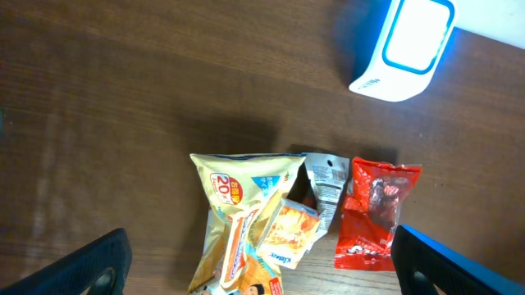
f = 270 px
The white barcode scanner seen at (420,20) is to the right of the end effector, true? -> Yes
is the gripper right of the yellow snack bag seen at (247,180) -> Yes
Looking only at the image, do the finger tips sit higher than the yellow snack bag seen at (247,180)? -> No
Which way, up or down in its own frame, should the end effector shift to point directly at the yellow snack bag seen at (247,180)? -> Down
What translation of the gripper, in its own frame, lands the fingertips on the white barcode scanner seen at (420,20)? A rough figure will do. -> 19 centimetres to the right, 7 centimetres up, 28 centimetres forward
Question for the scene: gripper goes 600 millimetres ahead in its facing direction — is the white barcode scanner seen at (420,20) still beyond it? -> No
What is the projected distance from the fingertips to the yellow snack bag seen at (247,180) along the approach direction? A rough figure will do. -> About 17 centimetres
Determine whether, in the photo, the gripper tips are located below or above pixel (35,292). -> Above
